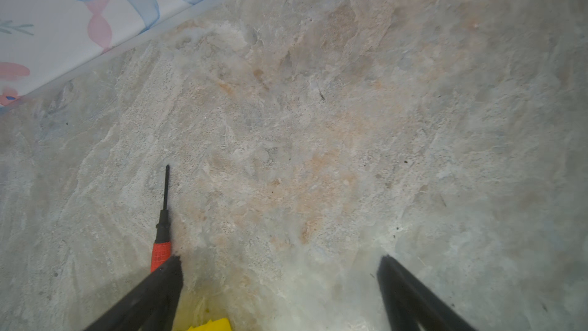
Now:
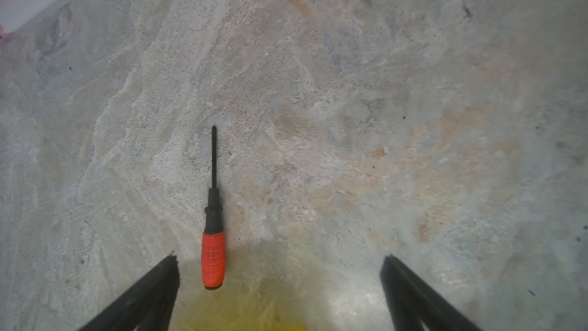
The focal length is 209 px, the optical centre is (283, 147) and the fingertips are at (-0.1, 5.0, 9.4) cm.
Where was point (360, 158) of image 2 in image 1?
[263, 186]
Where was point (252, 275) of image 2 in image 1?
[190, 276]
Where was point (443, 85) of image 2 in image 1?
[311, 139]
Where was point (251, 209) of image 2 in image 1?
[191, 225]
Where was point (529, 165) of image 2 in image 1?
[363, 189]
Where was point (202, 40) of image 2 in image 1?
[163, 107]
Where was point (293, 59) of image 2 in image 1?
[222, 121]
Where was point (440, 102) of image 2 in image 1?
[310, 149]
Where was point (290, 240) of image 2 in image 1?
[218, 246]
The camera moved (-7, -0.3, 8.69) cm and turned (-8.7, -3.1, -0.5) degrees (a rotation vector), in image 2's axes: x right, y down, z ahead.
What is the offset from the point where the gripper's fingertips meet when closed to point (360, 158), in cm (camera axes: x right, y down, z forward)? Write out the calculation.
In image 1: (263, 186)
Lens distortion: small
Without the rotation = (263, 186) rotated by (8.7, 3.1, 0.5) degrees = (274, 154)
Shift in x = 274 - 360 = -86 px
Pixels from centre = 274 - 283 = -9 px
Depth = (focal length × move right - pixels from centre × move ahead) / shift = (209 × (-7) - (-9) × 8.69) / (-86) = (-1463 - (-78.21)) / (-86) = -1384.79 / (-86) = 16.1 cm
Right of the camera = (x - centre x) × depth / focal length = (360 - 283) × 16.1 / 209 = 5.9 cm
Down from the camera = (y - centre y) × depth / focal length = (158 - 147) × 16.1 / 209 = 0.8 cm
From the fingertips = (right, down, depth) - fingertips = (5.9, 0.8, 16.1) - (-0.1, 5.0, 9.4) = (6.0, -4.2, 6.7) cm
Between the fingers? no
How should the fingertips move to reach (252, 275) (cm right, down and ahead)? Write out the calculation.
In image 1: (190, 276)
Lens distortion: small
Without the rotation = (190, 276) rotated by (8.7, 3.1, 0.5) degrees = (209, 233)
Shift in x = 209 - 252 = -43 px
Pixels from centre = 209 - 283 = -74 px
Depth = (focal length × move right - pixels from centre × move ahead) / shift = (209 × (-7) - (-74) × 8.69) / (-43) = (-1463 - (-643.06)) / (-43) = -819.94 / (-43) = 19.1 cm
Right of the camera ≈ -2.7 cm
Down from the camera ≈ 11.0 cm
From the fingertips = (right, down, depth) - fingertips = (-2.7, 11.0, 19.1) - (-0.1, 5.0, 9.4) = (-2.6, 6.0, 9.7) cm
Between the fingers? no
